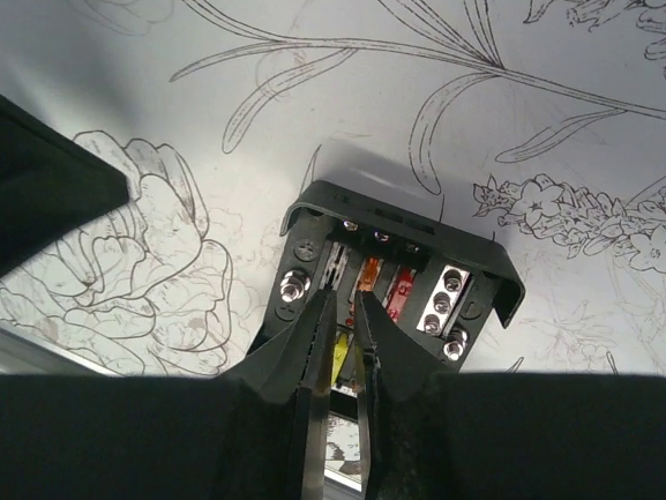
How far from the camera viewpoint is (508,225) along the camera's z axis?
0.180 m

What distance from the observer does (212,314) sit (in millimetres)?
220

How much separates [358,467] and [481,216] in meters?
0.153

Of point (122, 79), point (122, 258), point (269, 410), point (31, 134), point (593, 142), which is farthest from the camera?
point (122, 258)

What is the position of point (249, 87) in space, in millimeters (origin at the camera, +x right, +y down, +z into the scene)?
(-32, -63, 176)

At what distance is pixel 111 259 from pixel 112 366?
0.212ft

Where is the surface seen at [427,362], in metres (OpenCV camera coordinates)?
(0.018, 0.021, 0.087)

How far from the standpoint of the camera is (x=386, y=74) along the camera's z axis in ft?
0.545

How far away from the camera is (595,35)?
0.150 m

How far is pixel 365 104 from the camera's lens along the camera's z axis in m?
0.172

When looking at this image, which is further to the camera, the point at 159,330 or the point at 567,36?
the point at 159,330

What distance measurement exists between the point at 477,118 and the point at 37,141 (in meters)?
0.148

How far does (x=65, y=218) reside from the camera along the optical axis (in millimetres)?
155

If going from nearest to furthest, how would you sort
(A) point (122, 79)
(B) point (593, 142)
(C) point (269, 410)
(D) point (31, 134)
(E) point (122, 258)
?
1. (C) point (269, 410)
2. (D) point (31, 134)
3. (B) point (593, 142)
4. (A) point (122, 79)
5. (E) point (122, 258)

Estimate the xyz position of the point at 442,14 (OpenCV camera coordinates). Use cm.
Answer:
(3.8, -8.2, 15.5)

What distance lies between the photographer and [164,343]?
0.762 feet

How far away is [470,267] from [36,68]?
0.190 metres

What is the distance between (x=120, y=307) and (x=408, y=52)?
0.586 feet

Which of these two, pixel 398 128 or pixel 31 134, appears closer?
pixel 31 134

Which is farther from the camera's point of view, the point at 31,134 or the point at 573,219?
the point at 573,219

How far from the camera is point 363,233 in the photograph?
0.167m

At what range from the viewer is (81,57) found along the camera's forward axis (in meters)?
0.183

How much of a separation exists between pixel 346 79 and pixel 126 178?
0.303 ft
